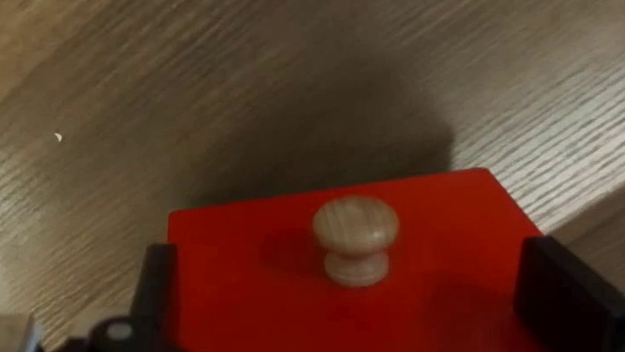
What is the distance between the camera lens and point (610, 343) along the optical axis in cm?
13.0

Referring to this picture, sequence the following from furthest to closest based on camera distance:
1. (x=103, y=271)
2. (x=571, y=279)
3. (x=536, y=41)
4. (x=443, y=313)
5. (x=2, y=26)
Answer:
1. (x=103, y=271)
2. (x=536, y=41)
3. (x=2, y=26)
4. (x=443, y=313)
5. (x=571, y=279)

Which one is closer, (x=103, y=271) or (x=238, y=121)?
(x=238, y=121)

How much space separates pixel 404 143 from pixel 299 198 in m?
0.049

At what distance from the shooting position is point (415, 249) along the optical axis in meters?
0.192

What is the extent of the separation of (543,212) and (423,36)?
94mm

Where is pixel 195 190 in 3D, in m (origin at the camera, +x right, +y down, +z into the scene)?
(-0.046, 0.006, 0.241)

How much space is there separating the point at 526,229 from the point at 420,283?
1.65 inches

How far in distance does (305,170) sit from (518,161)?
8.3 centimetres

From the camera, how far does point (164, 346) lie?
106mm

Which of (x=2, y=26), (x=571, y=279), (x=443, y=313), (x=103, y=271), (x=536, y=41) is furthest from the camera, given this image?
(x=103, y=271)

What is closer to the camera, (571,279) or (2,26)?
(571,279)

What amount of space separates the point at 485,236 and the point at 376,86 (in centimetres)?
6.8

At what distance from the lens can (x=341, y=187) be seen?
0.737 ft

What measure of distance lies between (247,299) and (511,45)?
0.428 feet

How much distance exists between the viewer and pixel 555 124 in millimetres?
247

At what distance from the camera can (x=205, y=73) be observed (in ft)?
0.722

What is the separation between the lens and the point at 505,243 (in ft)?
0.633

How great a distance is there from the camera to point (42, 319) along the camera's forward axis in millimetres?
262

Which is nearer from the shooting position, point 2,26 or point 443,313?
point 443,313

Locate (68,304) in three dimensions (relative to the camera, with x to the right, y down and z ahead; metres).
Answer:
(-0.105, 0.055, 0.260)

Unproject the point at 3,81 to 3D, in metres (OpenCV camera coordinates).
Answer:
(-0.109, -0.033, 0.212)

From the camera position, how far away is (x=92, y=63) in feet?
0.701
